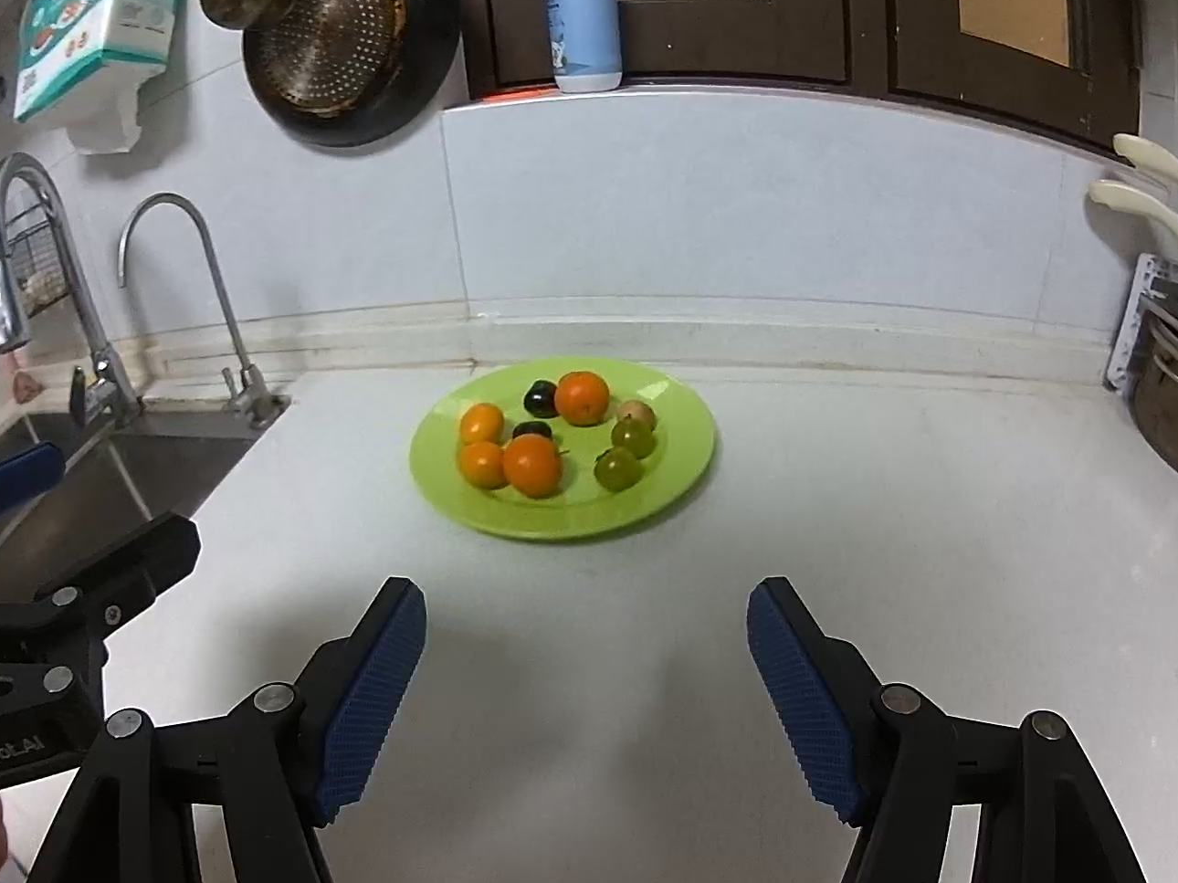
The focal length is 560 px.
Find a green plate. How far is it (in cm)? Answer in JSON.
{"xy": [585, 510], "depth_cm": 34.4}
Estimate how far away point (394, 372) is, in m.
0.548
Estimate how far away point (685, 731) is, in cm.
22.9
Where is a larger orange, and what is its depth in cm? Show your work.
Position in the image: (530, 460)
Opposite edges: (532, 434), (532, 497)
Span in pixels = 497 - 434 = 63 px
True span ≈ 4.0 cm
Depth = focal length × true span / span in pixels = 560 × 4.0 / 63 = 35.6 cm
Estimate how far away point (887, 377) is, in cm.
47.4
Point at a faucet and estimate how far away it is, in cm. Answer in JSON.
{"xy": [109, 394], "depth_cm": 52.0}
